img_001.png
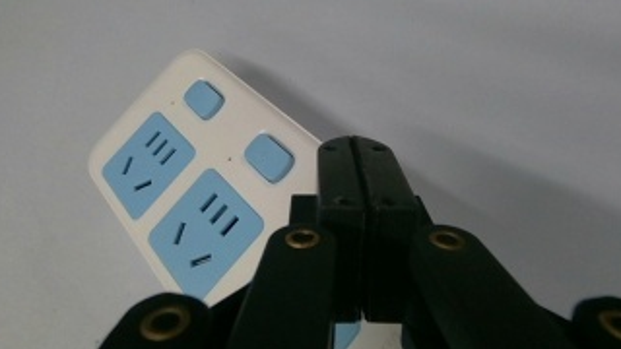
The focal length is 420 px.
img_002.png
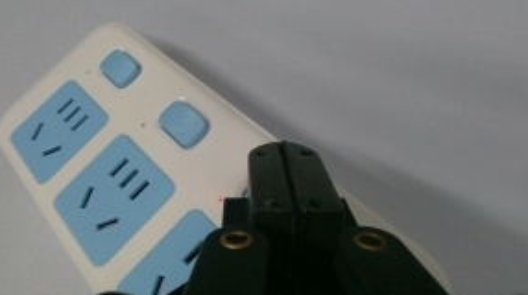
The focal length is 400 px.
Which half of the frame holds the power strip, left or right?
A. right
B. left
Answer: B
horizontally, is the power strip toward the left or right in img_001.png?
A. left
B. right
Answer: A
